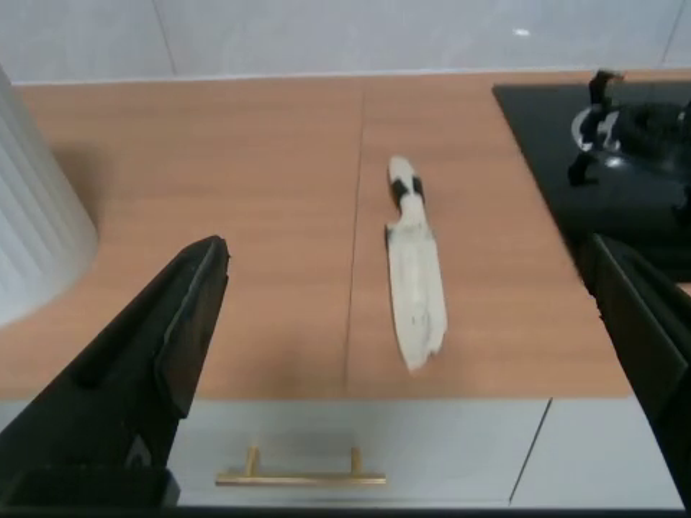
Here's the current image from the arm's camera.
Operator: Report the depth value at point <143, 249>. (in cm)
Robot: 46
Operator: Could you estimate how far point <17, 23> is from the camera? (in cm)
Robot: 76
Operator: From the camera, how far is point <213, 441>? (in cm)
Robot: 39
